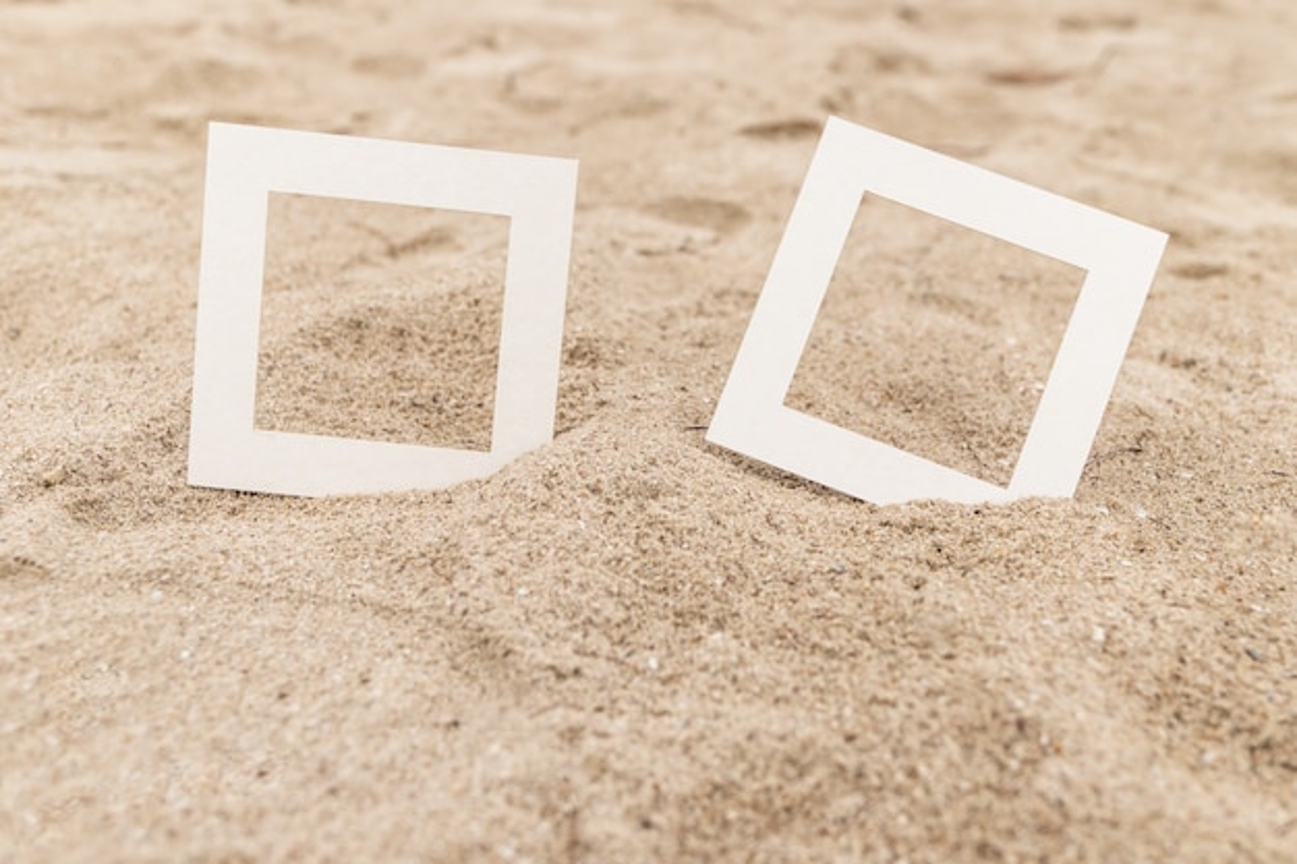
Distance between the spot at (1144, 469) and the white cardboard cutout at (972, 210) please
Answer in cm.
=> 7.8
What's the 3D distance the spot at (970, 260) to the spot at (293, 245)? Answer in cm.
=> 20.3
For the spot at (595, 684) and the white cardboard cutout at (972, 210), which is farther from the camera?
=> white cardboard cutout at (972, 210)
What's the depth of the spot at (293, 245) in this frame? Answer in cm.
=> 55.2
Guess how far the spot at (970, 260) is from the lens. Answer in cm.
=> 56.6
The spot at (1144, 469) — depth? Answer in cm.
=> 45.6
